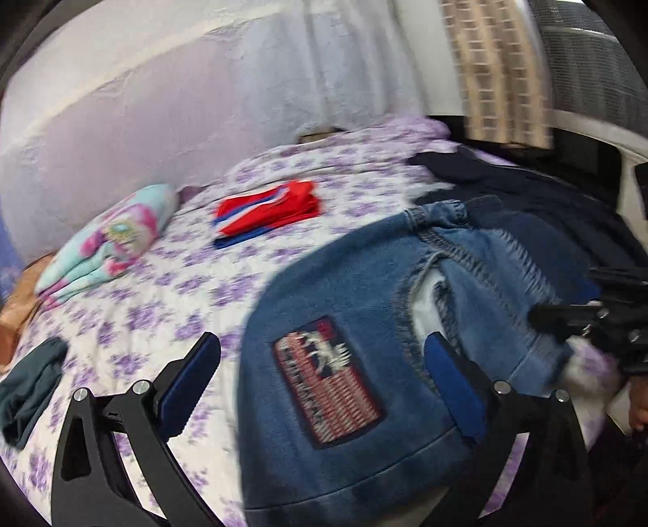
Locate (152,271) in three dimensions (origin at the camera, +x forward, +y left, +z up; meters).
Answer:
(0.396, 0.323, -0.008)

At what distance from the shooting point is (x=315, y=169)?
668 mm

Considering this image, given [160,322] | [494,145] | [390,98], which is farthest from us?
[390,98]

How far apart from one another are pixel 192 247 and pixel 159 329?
24.2cm

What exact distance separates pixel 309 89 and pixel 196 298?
29.05 inches

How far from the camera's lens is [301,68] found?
0.631m

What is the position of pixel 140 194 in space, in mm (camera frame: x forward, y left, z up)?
(576, 538, 215)

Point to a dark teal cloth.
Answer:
[28, 385]

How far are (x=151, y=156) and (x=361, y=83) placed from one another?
0.782 metres

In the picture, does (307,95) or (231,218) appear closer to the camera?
(231,218)

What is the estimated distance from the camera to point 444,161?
453 mm

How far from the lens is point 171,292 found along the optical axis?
0.327m

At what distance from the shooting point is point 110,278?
38.5cm

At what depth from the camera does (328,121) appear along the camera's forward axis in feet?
2.455

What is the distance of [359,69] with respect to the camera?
690 mm

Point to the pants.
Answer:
(344, 308)

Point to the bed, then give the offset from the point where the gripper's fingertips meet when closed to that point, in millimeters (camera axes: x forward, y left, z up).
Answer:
(170, 284), offset (217, 242, 7)

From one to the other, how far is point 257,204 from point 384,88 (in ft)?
2.332

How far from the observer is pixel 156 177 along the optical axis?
679mm

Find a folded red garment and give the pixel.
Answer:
(267, 211)

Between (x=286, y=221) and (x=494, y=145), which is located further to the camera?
(x=494, y=145)
